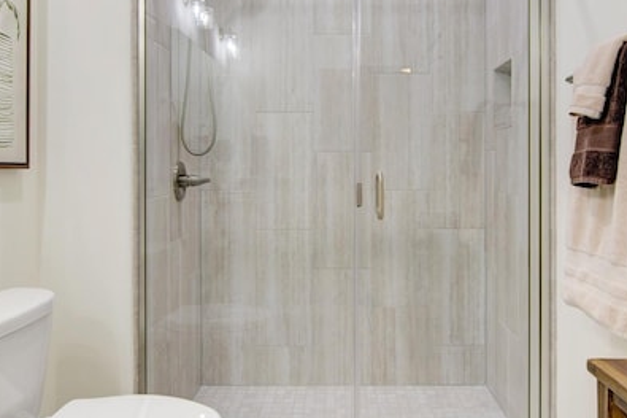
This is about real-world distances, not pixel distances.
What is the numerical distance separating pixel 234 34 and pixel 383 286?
106 cm

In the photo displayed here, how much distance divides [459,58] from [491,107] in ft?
0.69

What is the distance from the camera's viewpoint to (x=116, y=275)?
6.66 ft

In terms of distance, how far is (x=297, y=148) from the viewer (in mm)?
2059

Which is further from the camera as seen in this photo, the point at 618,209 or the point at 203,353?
the point at 203,353

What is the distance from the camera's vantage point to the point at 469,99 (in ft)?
6.51

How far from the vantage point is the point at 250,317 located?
213 centimetres

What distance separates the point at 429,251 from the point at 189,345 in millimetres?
943

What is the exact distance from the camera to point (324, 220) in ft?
6.82

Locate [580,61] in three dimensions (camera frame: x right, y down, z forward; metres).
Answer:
(0.83, -0.46, 1.70)

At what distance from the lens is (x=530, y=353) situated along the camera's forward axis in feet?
6.70

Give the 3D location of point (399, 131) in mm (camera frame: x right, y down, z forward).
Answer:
(309, -281, 2016)

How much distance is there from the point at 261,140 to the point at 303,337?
73 centimetres

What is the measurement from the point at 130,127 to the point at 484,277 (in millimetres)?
1361

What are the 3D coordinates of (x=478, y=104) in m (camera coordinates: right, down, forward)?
(0.59, -0.38, 1.99)

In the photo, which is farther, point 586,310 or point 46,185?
point 46,185

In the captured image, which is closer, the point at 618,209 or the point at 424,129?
the point at 618,209

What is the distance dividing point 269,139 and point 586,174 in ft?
3.62

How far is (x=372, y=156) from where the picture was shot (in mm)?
2029

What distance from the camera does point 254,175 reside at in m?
2.08

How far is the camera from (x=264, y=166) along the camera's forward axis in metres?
2.08
